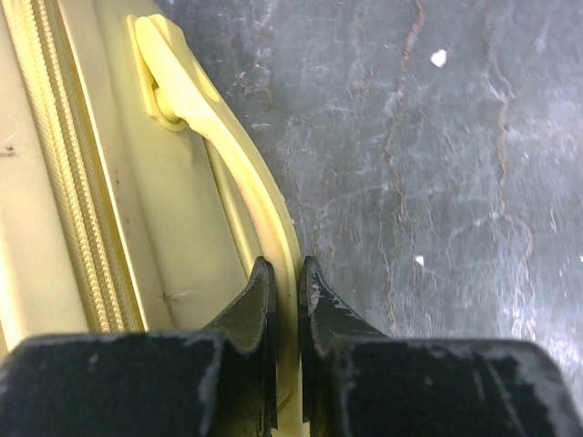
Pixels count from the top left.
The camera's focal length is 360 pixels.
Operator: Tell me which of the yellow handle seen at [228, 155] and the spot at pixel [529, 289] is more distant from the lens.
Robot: spot at pixel [529, 289]
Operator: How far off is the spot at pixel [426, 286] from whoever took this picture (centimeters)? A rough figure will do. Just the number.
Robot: 18
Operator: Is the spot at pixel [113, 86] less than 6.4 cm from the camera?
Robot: No
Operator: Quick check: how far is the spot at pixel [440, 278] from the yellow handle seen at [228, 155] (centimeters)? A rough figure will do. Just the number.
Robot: 12
